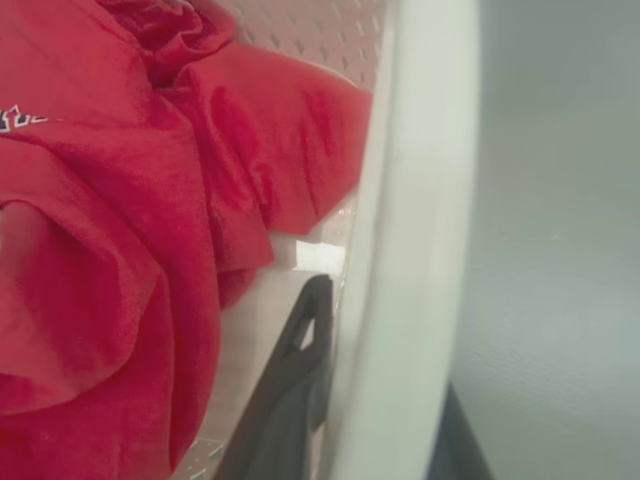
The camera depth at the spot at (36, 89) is 0.142 m.
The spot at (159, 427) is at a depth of 0.135 m.
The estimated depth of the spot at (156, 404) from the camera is 0.134 m.
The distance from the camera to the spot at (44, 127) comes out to 0.138 m.
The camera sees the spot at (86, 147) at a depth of 0.137 m.
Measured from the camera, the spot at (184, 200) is 0.143 m away.
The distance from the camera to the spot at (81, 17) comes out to 0.148 m.
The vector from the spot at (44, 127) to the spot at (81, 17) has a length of 0.038 m.
